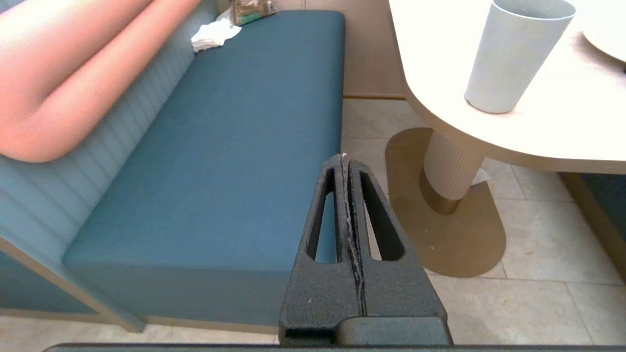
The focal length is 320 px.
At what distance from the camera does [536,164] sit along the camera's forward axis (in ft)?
1.13

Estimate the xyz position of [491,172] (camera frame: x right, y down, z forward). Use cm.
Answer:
(75.7, -2.5, 137.1)

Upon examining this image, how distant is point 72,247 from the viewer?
0.58 meters

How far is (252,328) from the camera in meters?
0.85

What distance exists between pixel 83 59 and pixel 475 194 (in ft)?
4.18

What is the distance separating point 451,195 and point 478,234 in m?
0.18

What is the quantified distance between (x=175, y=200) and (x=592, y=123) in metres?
0.68

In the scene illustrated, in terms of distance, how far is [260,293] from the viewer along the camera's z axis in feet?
2.09

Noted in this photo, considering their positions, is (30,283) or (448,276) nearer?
(30,283)

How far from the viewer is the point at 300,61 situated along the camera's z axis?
3.388ft

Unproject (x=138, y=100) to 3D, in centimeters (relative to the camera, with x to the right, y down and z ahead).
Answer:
(-44.6, -19.8, 80.3)

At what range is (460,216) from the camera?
1.18 meters

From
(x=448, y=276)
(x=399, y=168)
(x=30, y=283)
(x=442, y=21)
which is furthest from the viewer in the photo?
(x=399, y=168)

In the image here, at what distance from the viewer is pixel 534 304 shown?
1.02 m

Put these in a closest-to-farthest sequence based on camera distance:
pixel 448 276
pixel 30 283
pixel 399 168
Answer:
pixel 30 283 < pixel 448 276 < pixel 399 168

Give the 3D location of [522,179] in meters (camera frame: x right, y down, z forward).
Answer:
(0.868, 0.002, 1.340)

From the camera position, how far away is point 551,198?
1272mm

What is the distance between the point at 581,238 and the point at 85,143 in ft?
5.06

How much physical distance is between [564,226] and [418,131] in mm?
675

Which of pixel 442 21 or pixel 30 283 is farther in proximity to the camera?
pixel 30 283

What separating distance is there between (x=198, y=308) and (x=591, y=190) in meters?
1.41

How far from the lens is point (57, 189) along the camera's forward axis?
0.57 meters

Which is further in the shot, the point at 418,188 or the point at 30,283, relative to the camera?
the point at 418,188
